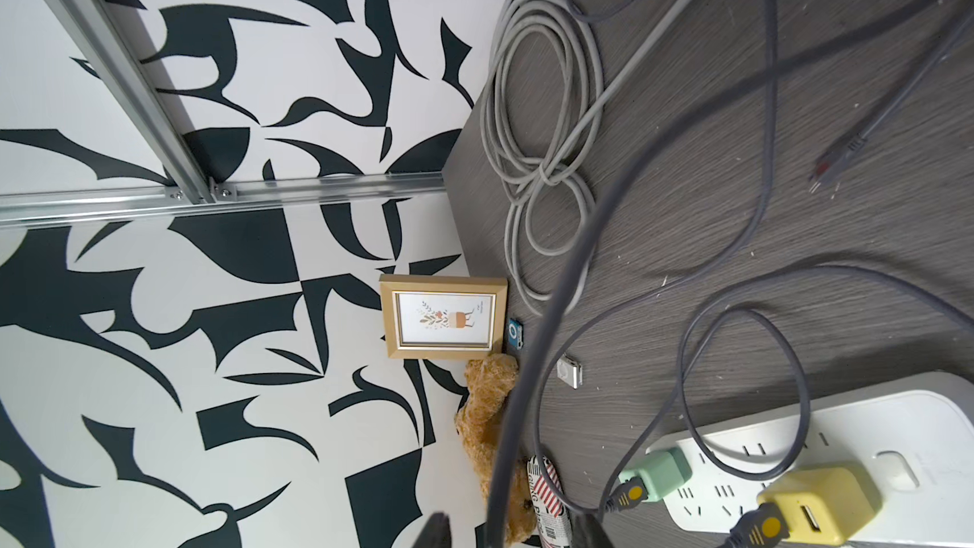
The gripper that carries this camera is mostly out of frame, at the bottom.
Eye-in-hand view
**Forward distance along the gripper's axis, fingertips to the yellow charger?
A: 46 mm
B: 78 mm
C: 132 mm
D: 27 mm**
B

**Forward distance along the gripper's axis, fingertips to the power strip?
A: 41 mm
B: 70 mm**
B

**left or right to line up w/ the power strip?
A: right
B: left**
A

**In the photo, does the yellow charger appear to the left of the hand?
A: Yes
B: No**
B

